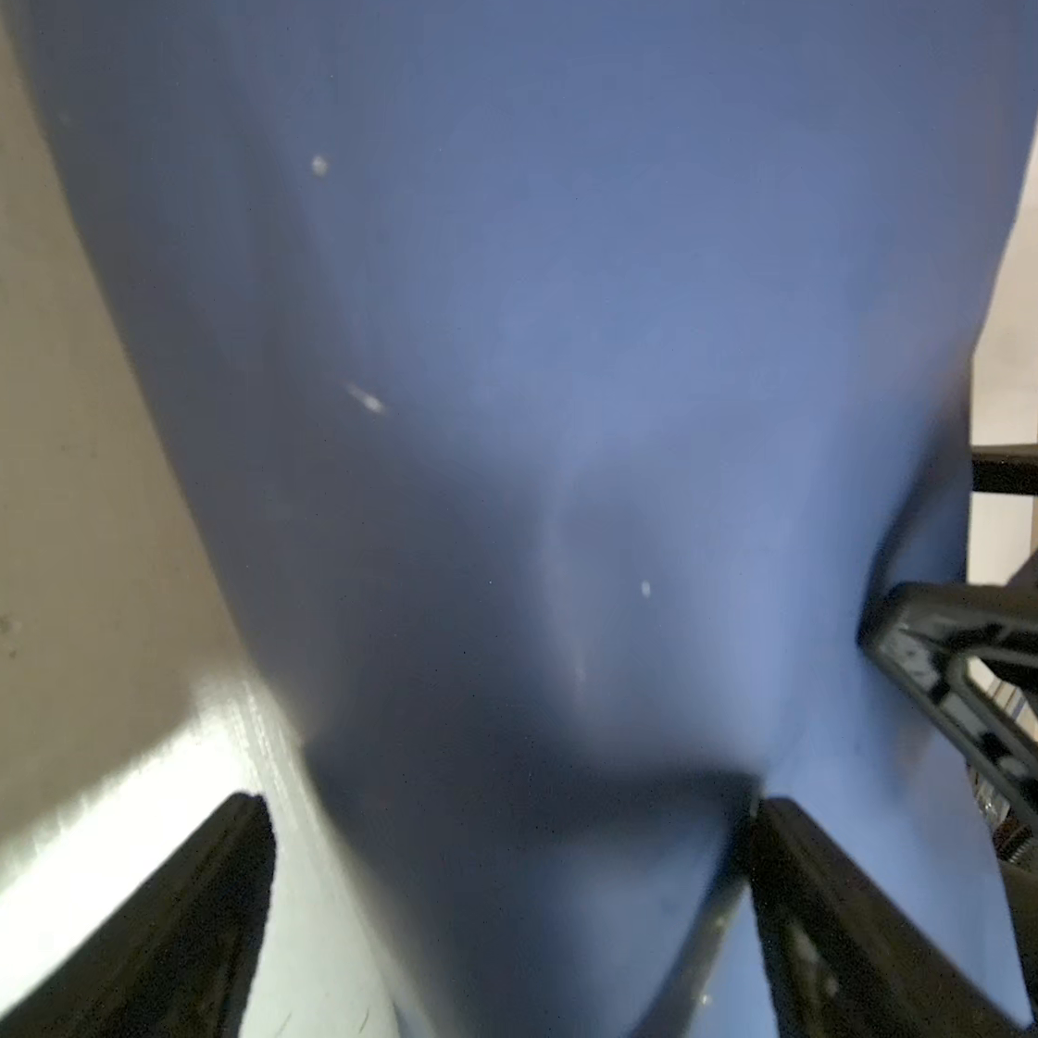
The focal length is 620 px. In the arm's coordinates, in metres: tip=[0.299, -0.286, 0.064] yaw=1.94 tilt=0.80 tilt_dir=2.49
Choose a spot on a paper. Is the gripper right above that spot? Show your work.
Paper: at (537, 312)
Going straight down, the gripper lands at: (360, 719)
Offset right in the image ≈ -0.022 m (measured parallel to the ground, though from here the point appears right of the landing spot)
Offset up in the image ≈ 0.067 m
Image right, in the arm's axes = (cos(yaw), sin(yaw)) = (cos(1.94), sin(1.94)) = (-0.361, 0.933)
Image up, in the arm's axes = (-sin(yaw), cos(yaw)) = (-0.933, -0.361)
Move = offset right × image right + offset up × image up = -0.022 × (-0.361, 0.933) + 0.067 × (-0.933, -0.361) = (-0.055, -0.045) m
Goal = tip + move = (0.299, -0.286) + (-0.055, -0.045) = (0.244, -0.331) m
Length of the move = √((-0.055)² + (-0.045)²) = 0.071 m
Lined up (within 0.02 m)? 0.071 ≥ 0.02, so no
